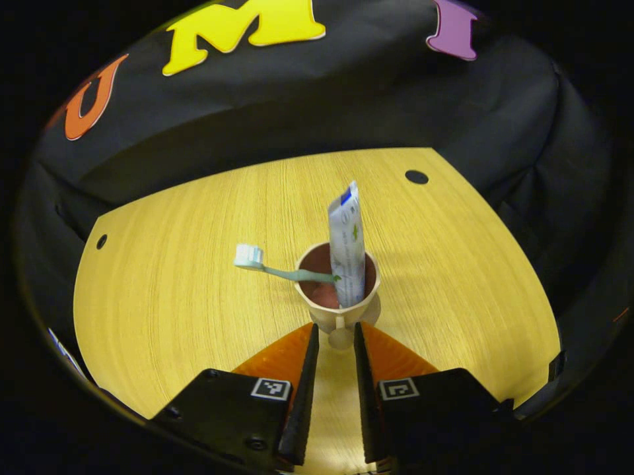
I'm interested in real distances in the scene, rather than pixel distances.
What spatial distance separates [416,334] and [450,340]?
0.056 metres

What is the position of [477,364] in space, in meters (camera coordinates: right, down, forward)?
(0.221, 0.207, 0.179)

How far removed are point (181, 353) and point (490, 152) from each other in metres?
0.775

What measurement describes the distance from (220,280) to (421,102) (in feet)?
1.869

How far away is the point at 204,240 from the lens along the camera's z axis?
0.341m

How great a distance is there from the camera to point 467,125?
33.4 centimetres

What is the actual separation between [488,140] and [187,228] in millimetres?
715

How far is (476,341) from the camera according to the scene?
20.9cm

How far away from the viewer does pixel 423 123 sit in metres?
0.375

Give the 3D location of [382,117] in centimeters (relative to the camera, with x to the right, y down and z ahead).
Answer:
(13.6, -30.5, 38.0)

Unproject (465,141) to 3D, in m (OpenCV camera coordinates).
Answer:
(0.349, -0.271, 0.368)

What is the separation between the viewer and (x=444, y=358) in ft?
0.661

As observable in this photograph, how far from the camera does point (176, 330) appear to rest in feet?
0.760

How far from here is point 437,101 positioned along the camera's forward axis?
12.77 inches

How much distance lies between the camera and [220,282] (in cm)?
30.0

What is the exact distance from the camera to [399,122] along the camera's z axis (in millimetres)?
385
